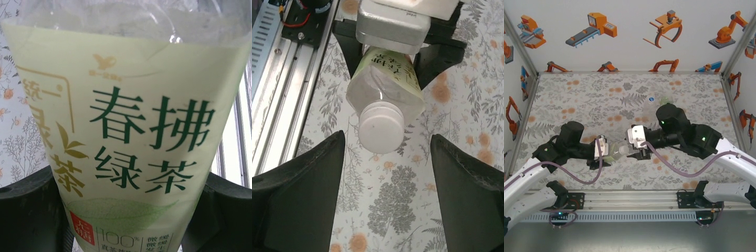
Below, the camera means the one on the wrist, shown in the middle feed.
Nearer to the end effector: the metal rail near (268, 84) or the whitish bottle cap near (381, 128)? Answer in a sentence. Closer one's the whitish bottle cap.
